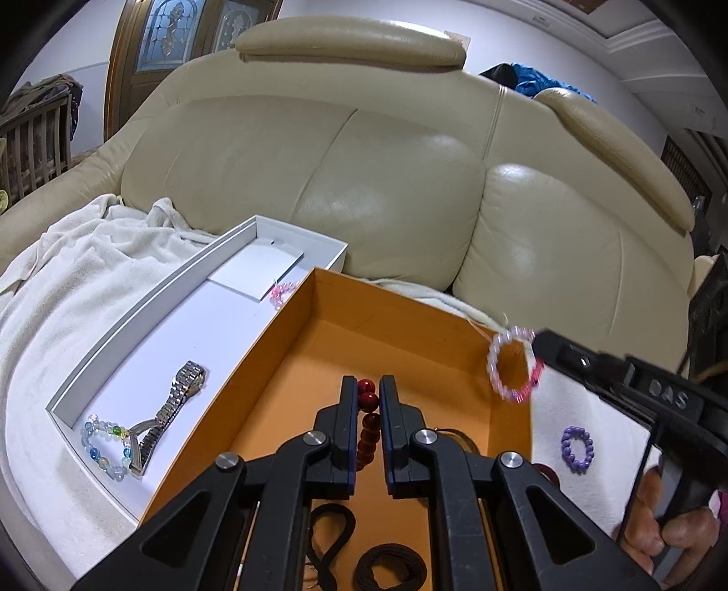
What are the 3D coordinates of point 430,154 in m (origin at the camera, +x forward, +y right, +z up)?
(0.362, 0.100, 0.236)

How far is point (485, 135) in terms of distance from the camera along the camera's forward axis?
1.311 ft

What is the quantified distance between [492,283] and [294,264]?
266 mm

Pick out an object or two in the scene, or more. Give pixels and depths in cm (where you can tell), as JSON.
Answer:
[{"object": "dark red bead bracelet", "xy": [368, 403]}, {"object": "blue-green bead bracelet", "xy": [103, 443]}, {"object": "orange box", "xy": [291, 346], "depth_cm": 24.1}, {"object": "purple bead bracelet", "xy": [577, 448]}, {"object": "metal watch", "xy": [182, 391], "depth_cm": 18.0}, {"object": "white box", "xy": [150, 300], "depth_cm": 20.5}]

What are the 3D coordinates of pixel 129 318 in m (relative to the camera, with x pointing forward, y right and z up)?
(0.184, -0.208, -0.006)

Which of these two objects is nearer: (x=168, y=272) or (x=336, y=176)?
(x=168, y=272)

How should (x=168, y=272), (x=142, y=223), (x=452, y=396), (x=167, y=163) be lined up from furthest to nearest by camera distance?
(x=167, y=163), (x=142, y=223), (x=168, y=272), (x=452, y=396)

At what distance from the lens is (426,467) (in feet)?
0.228

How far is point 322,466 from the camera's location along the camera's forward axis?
0.234 feet

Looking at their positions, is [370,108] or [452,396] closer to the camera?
[452,396]

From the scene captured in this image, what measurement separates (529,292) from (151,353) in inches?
17.69

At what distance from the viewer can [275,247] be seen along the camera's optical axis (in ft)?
1.128

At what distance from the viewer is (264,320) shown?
263mm

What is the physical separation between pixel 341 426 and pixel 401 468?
2.4 centimetres

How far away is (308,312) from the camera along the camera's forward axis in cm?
25.6

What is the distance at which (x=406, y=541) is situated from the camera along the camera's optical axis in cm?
14.1

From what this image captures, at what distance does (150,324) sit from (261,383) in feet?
0.441

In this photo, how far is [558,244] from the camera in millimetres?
322
